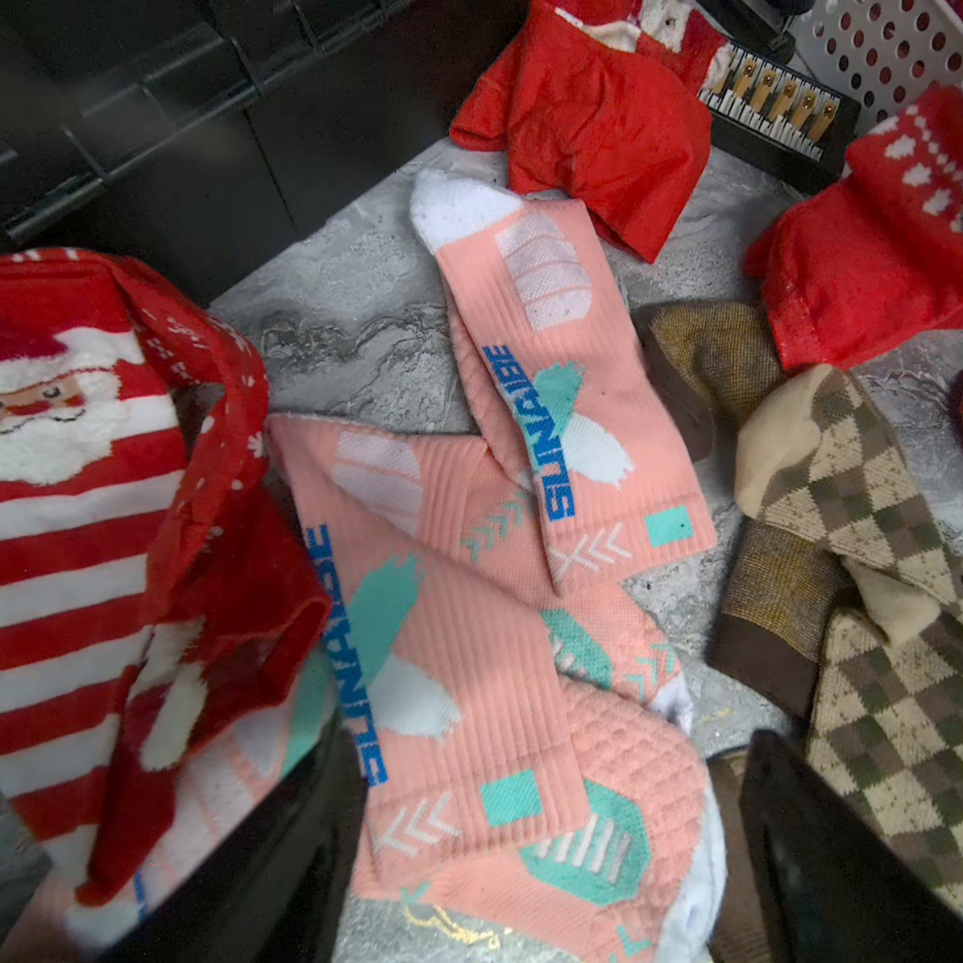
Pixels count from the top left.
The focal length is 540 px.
How wide does the hand have to open to take the pink sock at (574,421)? Round it. About 9 cm.
Looking at this photo, what's the depth of the pink sock at (574,421)? Round it. About 24 cm.
What would the pink sock at (574,421) measure tip to tip? Round it. About 19 cm.
